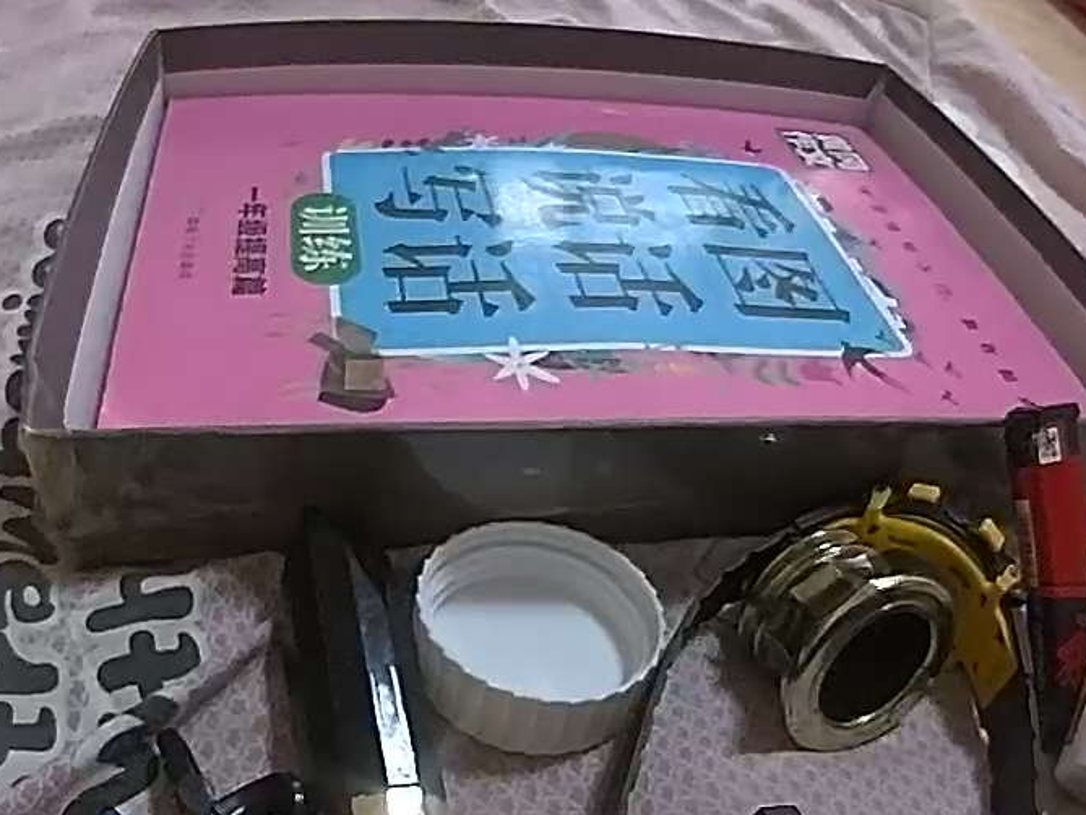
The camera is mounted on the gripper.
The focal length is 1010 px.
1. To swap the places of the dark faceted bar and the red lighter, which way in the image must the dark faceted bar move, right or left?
Right.
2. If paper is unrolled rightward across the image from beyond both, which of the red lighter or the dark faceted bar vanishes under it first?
The dark faceted bar.
